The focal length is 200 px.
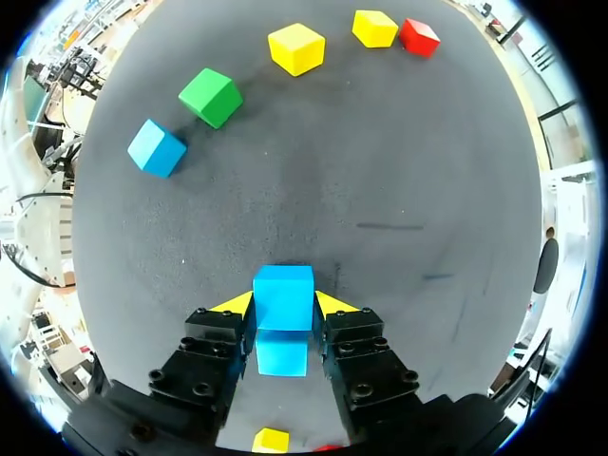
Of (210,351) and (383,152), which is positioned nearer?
(210,351)

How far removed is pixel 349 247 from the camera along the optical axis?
12.4cm

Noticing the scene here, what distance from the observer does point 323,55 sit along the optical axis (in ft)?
0.377

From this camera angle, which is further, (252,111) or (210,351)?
(252,111)

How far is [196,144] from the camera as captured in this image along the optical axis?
0.433ft

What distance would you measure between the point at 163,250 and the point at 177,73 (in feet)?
0.560

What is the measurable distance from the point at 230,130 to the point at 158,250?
10.9 centimetres

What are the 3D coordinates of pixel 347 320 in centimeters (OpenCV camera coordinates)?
(2.4, 4.2, 7.4)

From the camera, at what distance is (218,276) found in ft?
0.429

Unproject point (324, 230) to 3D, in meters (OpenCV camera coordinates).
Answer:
(0.021, 0.006, 0.126)

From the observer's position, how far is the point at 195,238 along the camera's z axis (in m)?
0.132

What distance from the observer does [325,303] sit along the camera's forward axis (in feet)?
0.299

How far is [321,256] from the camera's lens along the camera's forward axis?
0.126 metres

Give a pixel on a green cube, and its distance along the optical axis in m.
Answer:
(210, 98), 0.102 m

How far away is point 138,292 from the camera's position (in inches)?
5.41

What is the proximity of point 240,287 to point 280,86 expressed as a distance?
149 mm

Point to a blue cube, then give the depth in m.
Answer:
(282,294), 0.093 m

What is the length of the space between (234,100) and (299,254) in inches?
4.57
